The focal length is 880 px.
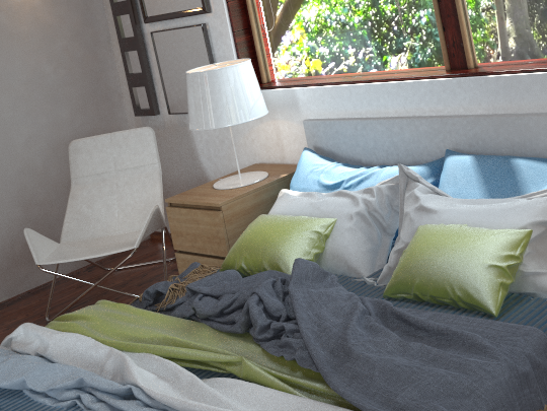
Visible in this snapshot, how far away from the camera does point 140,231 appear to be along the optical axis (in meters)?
4.92

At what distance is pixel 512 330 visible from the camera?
100 inches

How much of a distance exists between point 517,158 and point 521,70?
36cm

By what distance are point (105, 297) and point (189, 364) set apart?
2.06 m

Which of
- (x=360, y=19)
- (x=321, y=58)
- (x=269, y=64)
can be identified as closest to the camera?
(x=360, y=19)

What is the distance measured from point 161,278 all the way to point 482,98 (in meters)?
2.17

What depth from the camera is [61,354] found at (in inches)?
128

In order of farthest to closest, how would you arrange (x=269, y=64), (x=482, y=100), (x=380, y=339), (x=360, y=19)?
(x=269, y=64), (x=360, y=19), (x=482, y=100), (x=380, y=339)

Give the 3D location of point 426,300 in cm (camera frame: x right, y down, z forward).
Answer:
(51, 31, 308)

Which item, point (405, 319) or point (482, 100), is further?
point (482, 100)

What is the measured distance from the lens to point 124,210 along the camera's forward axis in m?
5.02

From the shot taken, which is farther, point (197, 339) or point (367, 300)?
point (197, 339)

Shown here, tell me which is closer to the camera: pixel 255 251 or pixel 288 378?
pixel 288 378

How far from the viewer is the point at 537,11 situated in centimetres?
349

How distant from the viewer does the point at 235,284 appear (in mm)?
3264

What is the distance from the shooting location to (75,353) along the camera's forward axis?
324 centimetres

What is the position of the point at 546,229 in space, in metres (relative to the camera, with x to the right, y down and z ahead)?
(0.92, 0.08, 3.05)

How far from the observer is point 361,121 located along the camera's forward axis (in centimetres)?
417

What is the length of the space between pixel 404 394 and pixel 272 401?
1.44 ft

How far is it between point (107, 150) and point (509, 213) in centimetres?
265

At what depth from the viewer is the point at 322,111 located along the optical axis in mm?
4392

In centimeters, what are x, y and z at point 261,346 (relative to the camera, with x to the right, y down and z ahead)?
(-3, 41, 284)

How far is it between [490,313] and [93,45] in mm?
3447
